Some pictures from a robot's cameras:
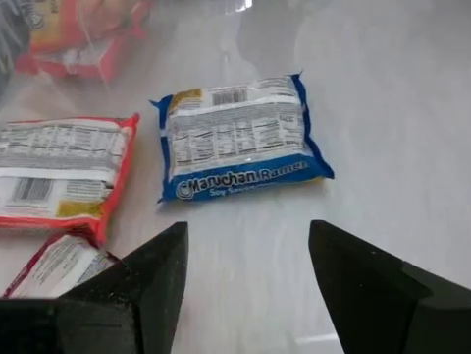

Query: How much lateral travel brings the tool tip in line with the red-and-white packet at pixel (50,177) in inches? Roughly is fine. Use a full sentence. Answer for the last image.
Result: The lateral offset of the red-and-white packet at pixel (50,177) from the gripper fingertips is 6 inches to the left.
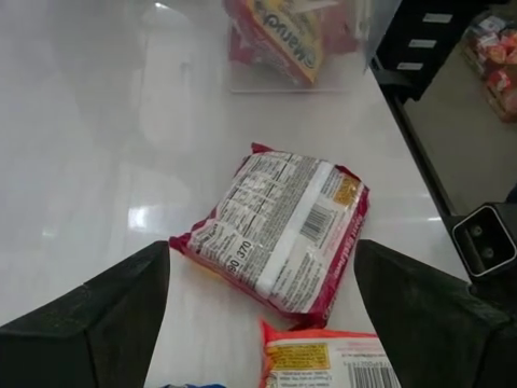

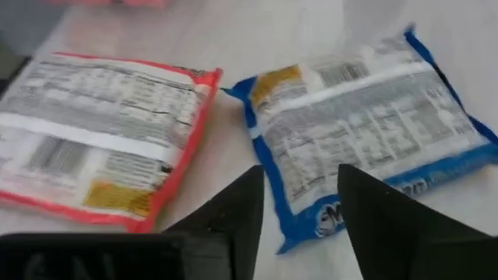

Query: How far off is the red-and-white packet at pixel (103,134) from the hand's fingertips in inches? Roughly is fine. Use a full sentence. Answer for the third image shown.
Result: From the end effector fingertips to the red-and-white packet at pixel (103,134) it is 5 inches.
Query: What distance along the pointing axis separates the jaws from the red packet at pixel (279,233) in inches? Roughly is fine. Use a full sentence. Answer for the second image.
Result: Depth-wise, along the approach, the red packet at pixel (279,233) lies in front of the fingers by 5 inches.
